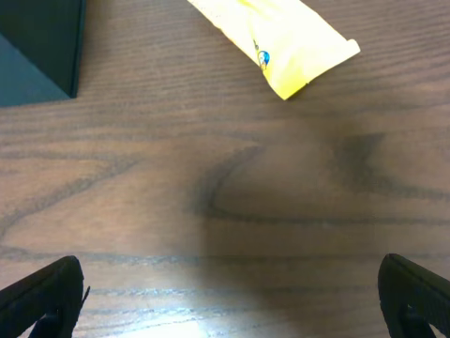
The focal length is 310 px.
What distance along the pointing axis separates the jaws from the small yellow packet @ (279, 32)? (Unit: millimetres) 135 millimetres
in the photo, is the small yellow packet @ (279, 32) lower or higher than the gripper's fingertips Higher
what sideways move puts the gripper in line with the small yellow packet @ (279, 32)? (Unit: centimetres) Right 3.3 centimetres
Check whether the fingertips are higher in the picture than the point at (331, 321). Yes
